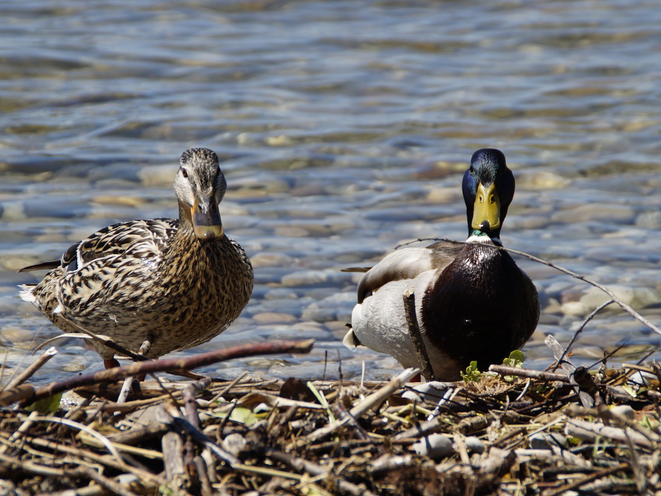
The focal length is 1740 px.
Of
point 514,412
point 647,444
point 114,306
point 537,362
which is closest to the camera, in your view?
point 647,444

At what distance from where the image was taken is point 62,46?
2592cm

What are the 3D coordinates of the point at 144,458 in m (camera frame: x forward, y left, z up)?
(5.61, 0.60, -0.68)

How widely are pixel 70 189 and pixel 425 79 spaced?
7.97 m

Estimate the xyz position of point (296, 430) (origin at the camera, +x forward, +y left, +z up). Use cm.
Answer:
(595, 12, -62)

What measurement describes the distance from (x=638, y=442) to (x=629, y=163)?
1374 centimetres

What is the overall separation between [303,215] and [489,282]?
25.5 feet

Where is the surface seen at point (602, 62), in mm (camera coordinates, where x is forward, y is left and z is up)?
(25189, -3930, 2686)

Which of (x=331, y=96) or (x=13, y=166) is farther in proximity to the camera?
(x=331, y=96)

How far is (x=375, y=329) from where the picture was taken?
9.54 meters

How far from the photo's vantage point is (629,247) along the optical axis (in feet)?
49.5

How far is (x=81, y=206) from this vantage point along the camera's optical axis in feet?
55.1

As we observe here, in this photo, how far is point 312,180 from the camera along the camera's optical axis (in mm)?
18187

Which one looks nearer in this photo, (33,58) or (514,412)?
(514,412)

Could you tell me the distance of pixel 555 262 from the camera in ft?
47.7

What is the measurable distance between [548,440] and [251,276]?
13.5ft

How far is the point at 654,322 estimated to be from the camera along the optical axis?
12473mm

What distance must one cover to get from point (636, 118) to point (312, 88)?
4553 mm

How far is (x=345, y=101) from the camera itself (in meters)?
22.8

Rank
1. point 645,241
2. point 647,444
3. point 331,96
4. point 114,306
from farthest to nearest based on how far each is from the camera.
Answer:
point 331,96 > point 645,241 > point 114,306 > point 647,444

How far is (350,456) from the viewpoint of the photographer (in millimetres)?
5579

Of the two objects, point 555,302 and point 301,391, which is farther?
point 555,302

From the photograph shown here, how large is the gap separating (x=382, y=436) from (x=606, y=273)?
27.5ft
